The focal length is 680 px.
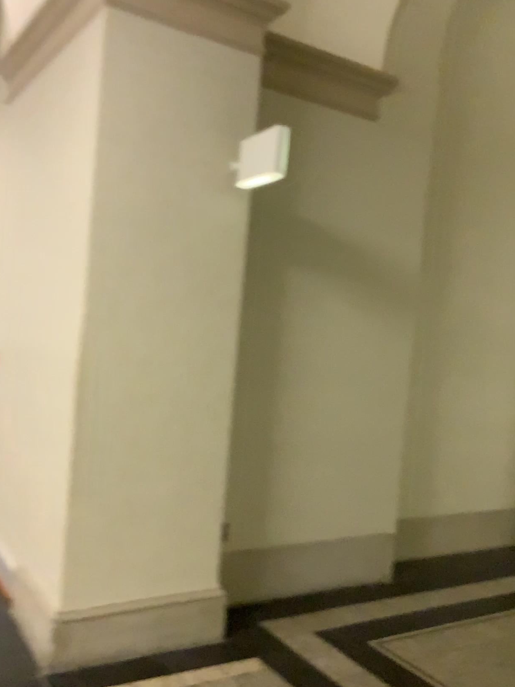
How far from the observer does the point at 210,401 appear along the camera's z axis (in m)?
3.23

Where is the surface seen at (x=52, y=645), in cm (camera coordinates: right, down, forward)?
(-86, 127, 284)

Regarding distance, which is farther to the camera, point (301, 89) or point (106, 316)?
point (301, 89)

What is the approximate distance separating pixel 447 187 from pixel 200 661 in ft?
11.5

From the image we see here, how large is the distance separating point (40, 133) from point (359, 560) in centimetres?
309

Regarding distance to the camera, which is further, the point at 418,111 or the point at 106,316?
the point at 418,111

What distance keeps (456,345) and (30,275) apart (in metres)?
2.98

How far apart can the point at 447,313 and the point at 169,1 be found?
285 cm

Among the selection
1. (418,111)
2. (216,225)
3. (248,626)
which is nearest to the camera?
(216,225)

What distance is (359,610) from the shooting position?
146 inches

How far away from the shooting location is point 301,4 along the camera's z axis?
145 inches

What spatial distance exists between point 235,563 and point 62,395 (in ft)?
4.69

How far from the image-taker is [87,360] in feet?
9.48

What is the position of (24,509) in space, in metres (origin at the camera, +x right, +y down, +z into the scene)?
(-1.19, 0.85, 3.47)

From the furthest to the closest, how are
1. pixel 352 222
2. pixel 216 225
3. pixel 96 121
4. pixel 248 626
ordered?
1. pixel 352 222
2. pixel 248 626
3. pixel 216 225
4. pixel 96 121

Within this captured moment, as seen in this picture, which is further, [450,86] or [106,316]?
[450,86]

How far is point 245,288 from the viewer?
3.65 m

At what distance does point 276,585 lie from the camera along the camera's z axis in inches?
152

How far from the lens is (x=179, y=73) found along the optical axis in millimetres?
3039

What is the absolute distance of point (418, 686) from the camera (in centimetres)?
292

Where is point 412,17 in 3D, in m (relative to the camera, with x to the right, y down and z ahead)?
(0.94, -1.98, 4.18)

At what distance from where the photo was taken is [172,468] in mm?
3140

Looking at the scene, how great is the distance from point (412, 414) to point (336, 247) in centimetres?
144
